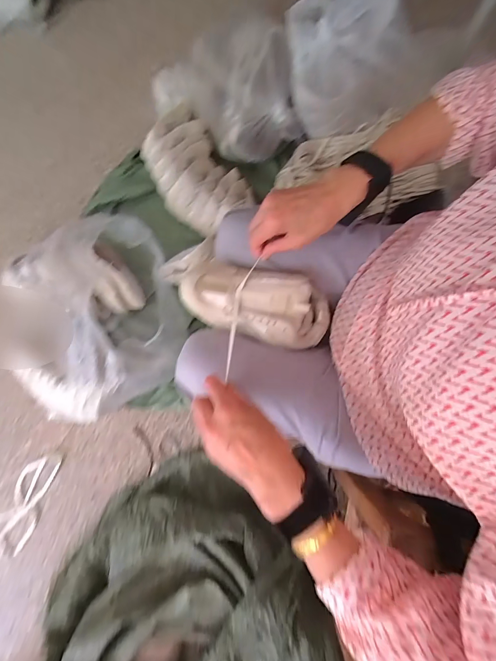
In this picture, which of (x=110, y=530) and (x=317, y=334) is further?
(x=110, y=530)

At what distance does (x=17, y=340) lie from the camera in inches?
28.86

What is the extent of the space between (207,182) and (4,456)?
3.048ft

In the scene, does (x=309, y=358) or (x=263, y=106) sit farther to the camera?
(x=263, y=106)

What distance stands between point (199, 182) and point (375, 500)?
2.748 ft

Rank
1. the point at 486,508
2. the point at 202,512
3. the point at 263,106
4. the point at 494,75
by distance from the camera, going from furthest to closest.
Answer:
the point at 263,106
the point at 202,512
the point at 494,75
the point at 486,508

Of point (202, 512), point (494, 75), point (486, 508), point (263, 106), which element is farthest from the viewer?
point (263, 106)

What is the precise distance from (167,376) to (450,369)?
0.615 m

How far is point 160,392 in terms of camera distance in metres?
0.811

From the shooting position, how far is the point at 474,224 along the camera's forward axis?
0.856ft

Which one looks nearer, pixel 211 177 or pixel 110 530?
pixel 110 530

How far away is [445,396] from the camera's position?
0.250 meters

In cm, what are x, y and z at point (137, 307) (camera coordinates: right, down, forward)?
(-30.5, -7.6, 83.3)

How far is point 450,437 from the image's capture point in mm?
252

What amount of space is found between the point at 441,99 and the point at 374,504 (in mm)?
563

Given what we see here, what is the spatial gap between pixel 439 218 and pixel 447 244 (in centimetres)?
3.8

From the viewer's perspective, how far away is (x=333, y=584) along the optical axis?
0.280 meters

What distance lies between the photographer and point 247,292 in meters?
0.432

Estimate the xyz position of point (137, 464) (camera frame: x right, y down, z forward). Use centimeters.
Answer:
(-29.3, 34.5, 84.6)

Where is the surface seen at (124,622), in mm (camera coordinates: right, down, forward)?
(-221, 516, 599)

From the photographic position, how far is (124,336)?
2.773 feet

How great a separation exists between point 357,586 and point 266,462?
11.9cm

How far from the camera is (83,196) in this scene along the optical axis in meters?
0.938
